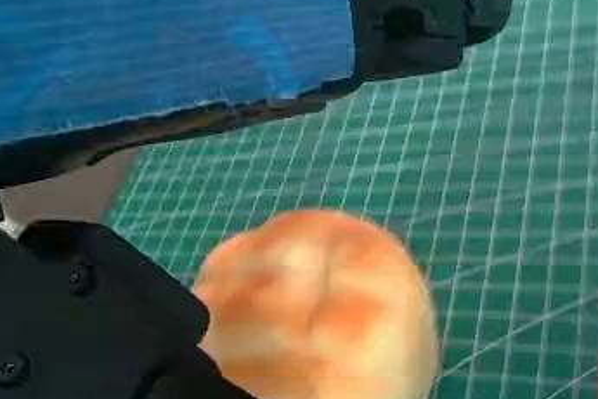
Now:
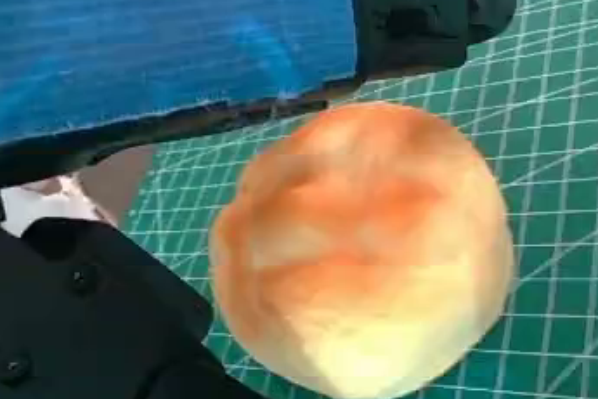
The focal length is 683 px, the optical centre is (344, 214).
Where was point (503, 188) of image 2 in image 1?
[432, 288]
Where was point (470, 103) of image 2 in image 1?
[407, 204]
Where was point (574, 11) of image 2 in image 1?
[500, 128]
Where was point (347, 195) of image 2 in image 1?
[302, 302]
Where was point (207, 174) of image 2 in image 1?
[159, 241]
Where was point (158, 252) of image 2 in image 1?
hidden
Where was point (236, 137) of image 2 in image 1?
[189, 208]
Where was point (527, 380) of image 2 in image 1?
out of view
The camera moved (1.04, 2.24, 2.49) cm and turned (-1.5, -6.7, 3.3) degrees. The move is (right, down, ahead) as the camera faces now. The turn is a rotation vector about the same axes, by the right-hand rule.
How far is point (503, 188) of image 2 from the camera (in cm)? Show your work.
Match in image 1: (432, 288)
Lens distortion: small
With the camera's turn undone = (432, 288) rotated by (1.5, 6.7, -3.3) degrees = (518, 264)
Shift in y = 264 - 188 = 76 px
Pixels from centre = 264 - 214 = 50 px
Depth = (focal length * move down - pixels from centre * move ahead) / shift = (683 * 2.24 - 50 * 2.49) / 76 = (1529.92 - 124.5) / 76 = 1405.42 / 76 = 18.5 cm
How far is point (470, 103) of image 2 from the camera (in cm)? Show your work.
Match in image 1: (407, 204)
Lens distortion: small
With the camera's turn undone = (407, 204) rotated by (1.5, 6.7, -3.3) degrees = (488, 180)
Shift in y = 180 - 103 = 77 px
Pixels from centre = 180 - 214 = -34 px
Depth = (focal length * move down - pixels from centre * move ahead) / shift = (683 * 2.24 - (-34) * 2.49) / 77 = (1529.92 - (-84.66)) / 77 = 1614.58 / 77 = 21.0 cm
